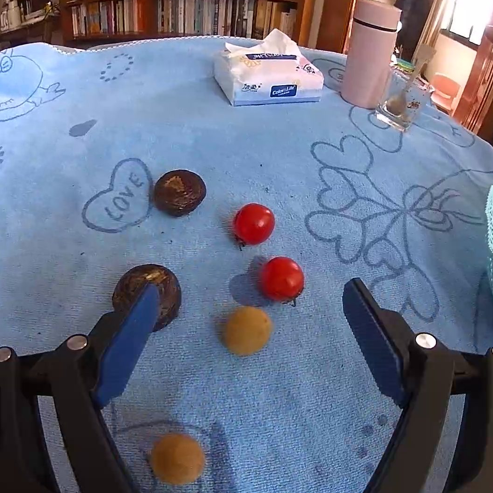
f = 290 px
<question>Looking at the picture, what's the actual width of the dark brown fruit located at (179, 193)?
[1] 6.6 cm
[2] 3.8 cm</question>
<answer>2</answer>
<question>Give me the depth of the dark brown fruit located at (179, 193).
[1] 20.0 cm
[2] 12.5 cm</question>
<answer>1</answer>
<question>Please tell me whether the red tomato or the pink flask is farther from the camera.
[1] the pink flask
[2] the red tomato</question>
<answer>1</answer>
<question>What's the minimum gripper opening that fits around the red tomato?
[1] 1.8 cm
[2] 2.8 cm</question>
<answer>2</answer>
<question>Depth-wise, the tan round fruit located at (247, 329) or the tissue pack: which comes first?
[1] the tan round fruit
[2] the tissue pack</question>
<answer>1</answer>
